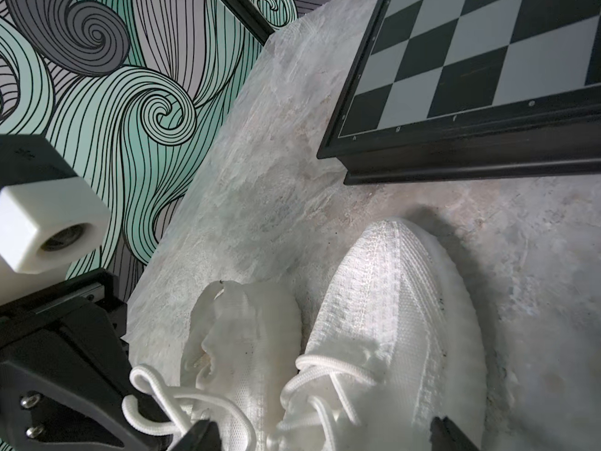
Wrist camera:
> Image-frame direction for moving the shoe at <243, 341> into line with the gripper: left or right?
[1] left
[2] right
2
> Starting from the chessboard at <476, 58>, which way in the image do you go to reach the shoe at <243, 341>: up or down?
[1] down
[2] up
1
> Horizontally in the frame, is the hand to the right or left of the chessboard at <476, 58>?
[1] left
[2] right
1
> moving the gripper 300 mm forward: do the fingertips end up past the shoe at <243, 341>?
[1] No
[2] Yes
2
